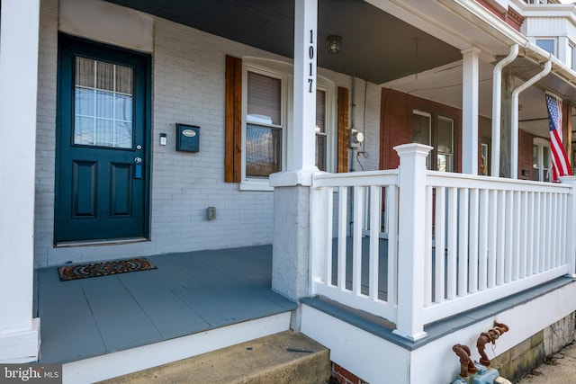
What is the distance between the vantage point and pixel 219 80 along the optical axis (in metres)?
3.68

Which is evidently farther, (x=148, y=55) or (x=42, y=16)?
(x=148, y=55)

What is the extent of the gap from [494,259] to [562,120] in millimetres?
5326

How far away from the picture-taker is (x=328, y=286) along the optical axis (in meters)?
2.11

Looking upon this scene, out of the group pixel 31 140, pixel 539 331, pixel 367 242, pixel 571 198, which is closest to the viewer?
pixel 31 140

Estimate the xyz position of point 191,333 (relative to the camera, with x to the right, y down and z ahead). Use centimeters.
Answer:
(-50, 73, 170)

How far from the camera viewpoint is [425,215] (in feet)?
5.37

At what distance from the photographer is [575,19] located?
6.57 meters

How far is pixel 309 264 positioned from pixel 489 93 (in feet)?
16.2

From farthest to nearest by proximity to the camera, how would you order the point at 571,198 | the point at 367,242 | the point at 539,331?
1. the point at 367,242
2. the point at 571,198
3. the point at 539,331

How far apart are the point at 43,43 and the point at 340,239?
116 inches

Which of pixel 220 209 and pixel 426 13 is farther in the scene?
pixel 220 209

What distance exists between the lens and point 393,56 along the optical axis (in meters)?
4.12

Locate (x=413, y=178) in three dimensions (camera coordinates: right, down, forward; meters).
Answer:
(0.60, -0.06, 1.58)

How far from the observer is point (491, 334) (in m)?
1.88

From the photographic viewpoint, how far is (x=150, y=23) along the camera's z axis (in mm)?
3285

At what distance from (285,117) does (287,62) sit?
693 millimetres

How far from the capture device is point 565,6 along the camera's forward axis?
6.31 m

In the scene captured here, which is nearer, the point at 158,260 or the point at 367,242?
the point at 158,260

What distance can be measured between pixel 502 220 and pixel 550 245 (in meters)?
0.98

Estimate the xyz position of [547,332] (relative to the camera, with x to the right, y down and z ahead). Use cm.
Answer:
(217, 117, 276)

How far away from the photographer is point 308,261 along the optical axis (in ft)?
7.19

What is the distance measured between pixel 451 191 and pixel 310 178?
844 mm
